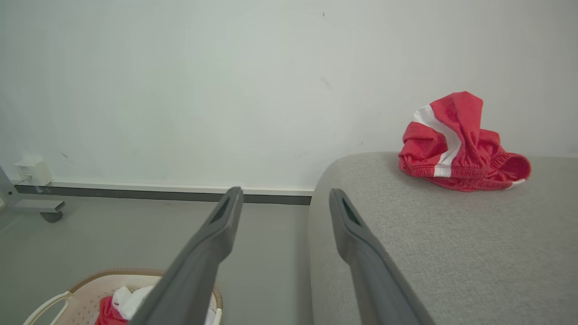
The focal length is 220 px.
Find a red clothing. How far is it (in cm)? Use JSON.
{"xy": [454, 155], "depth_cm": 27.8}
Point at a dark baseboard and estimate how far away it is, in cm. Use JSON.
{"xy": [153, 195], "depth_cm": 84.1}
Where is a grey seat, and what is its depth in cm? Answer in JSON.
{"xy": [480, 246], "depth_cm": 22.7}
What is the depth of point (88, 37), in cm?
56.1
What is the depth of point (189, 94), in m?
0.639
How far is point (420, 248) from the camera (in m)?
0.242
